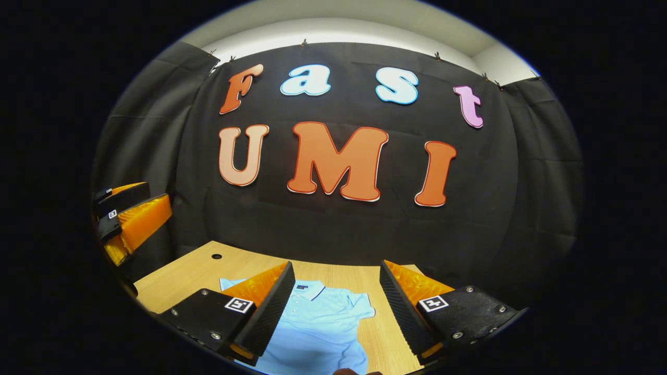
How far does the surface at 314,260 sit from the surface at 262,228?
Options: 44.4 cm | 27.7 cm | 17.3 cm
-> 27.7 cm
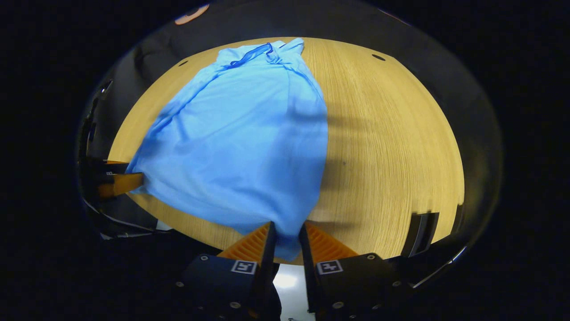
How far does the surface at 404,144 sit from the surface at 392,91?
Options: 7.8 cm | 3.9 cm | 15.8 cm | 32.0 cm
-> 15.8 cm
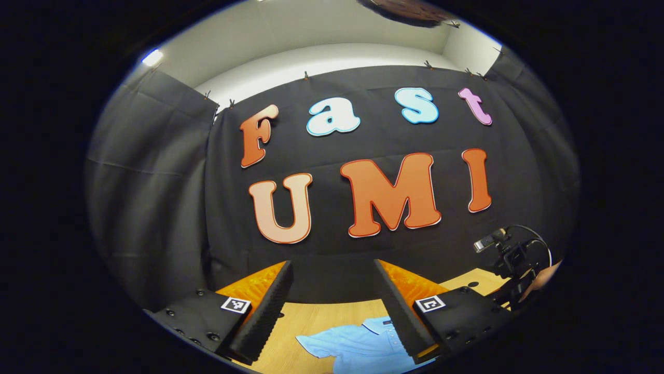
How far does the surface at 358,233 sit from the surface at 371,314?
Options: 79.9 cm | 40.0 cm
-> 40.0 cm
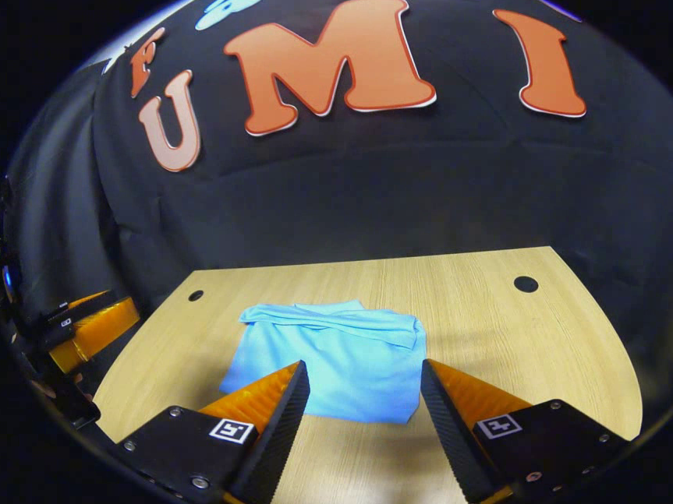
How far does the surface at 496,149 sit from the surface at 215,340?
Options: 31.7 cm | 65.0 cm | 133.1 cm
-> 65.0 cm
